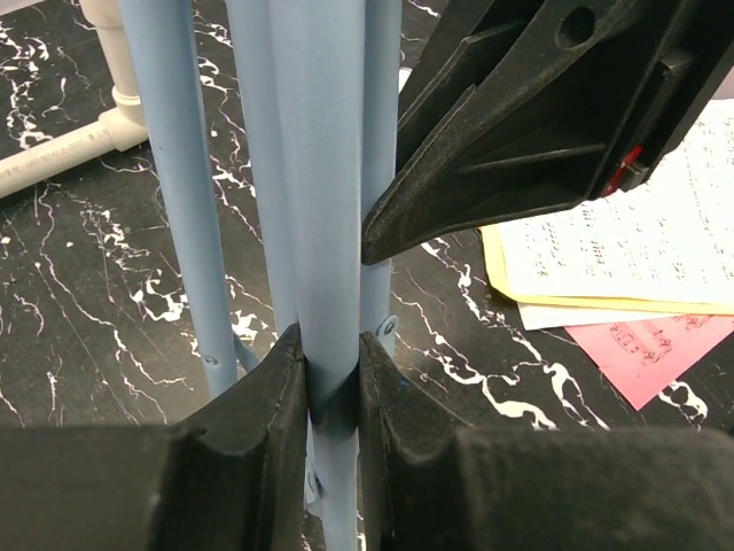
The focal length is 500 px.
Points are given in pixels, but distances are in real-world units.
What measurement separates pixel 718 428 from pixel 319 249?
40.3 centimetres

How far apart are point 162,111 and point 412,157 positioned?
0.070 meters

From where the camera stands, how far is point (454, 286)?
1.308 ft

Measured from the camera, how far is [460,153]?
137 mm

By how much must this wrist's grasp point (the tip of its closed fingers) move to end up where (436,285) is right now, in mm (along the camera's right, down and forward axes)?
(65, -11, 248)

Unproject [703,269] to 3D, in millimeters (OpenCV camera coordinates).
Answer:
(286, -5, 433)

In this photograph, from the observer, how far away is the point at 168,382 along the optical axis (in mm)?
334

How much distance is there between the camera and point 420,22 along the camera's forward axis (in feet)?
1.797

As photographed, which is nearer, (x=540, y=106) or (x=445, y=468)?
(x=445, y=468)

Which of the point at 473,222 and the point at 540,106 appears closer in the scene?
the point at 540,106

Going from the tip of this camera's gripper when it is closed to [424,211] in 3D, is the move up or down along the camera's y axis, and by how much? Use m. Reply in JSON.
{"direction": "up", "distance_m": 0.038}

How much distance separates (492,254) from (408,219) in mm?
280

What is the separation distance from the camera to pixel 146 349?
343 mm

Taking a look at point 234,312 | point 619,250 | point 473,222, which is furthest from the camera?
point 619,250

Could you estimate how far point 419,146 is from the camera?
15.5cm

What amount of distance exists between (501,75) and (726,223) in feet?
1.444

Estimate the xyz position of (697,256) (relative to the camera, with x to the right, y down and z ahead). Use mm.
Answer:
(285, -16, 439)

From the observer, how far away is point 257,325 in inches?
14.24

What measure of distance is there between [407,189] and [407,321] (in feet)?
0.810

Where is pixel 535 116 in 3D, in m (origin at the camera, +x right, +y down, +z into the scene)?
(0.048, -0.045, 0.144)

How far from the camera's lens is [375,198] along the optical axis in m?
0.143

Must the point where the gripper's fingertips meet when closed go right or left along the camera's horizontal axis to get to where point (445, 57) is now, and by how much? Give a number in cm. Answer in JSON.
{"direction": "right", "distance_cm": 3.3}

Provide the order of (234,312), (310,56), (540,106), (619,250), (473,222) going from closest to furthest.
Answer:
(310,56) < (540,106) < (473,222) < (234,312) < (619,250)

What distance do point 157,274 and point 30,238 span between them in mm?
107

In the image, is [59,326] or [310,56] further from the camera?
[59,326]

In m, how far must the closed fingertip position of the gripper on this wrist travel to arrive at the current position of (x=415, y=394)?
0.057

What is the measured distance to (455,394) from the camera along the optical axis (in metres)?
0.358
